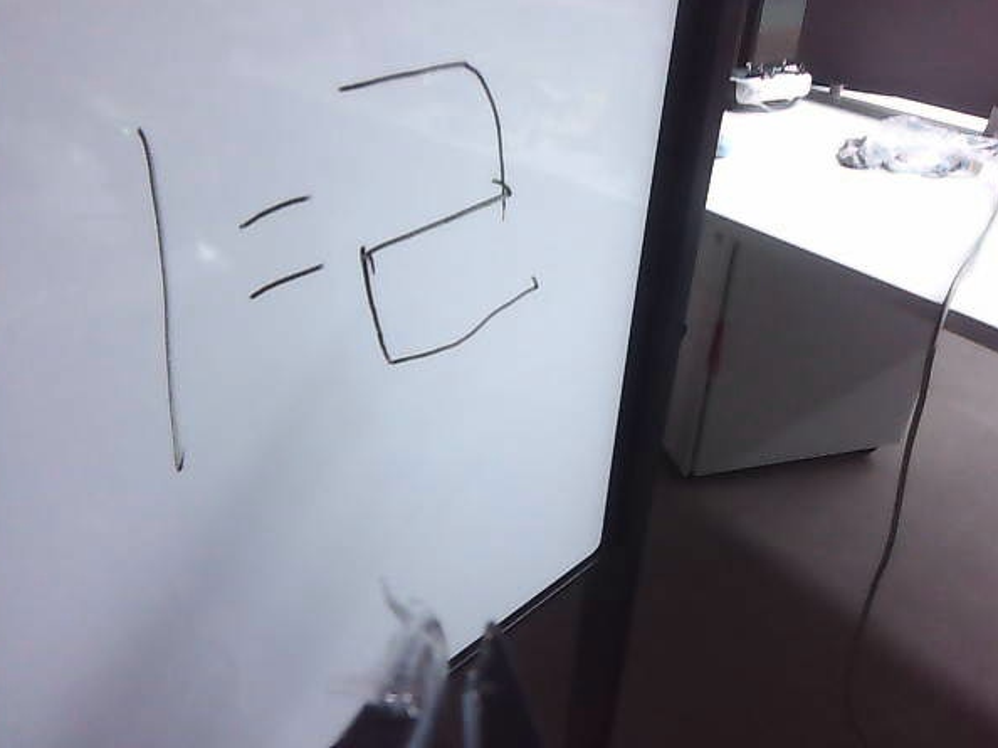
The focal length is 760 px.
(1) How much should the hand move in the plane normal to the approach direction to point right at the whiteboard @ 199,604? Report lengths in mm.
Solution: It's 133 mm left and 172 mm down in the gripper's frame.
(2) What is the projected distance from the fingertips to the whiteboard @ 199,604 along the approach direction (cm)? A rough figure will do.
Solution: Approx. 16 cm.
